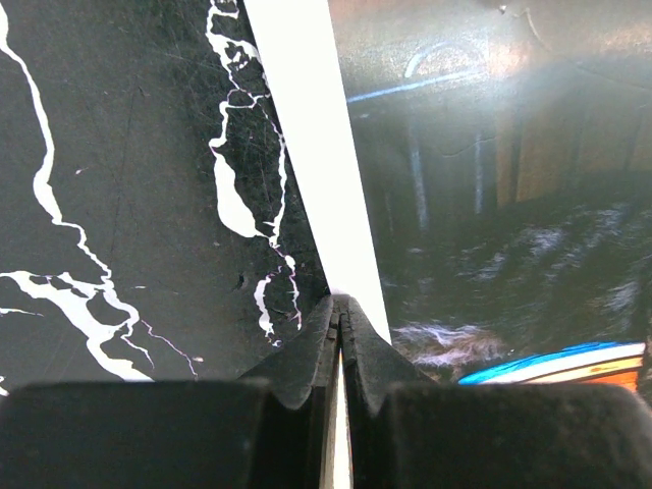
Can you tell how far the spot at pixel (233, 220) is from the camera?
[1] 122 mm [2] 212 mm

[1] 122 mm

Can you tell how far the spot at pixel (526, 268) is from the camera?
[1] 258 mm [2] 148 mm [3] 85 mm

[2] 148 mm

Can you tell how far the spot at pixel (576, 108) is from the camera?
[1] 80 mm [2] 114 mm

[2] 114 mm

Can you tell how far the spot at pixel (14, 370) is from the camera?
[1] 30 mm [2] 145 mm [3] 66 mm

[2] 145 mm

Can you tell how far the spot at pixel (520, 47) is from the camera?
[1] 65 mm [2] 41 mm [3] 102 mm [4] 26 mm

[3] 102 mm

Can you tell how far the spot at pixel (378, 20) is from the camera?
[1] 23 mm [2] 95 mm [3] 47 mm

[2] 95 mm

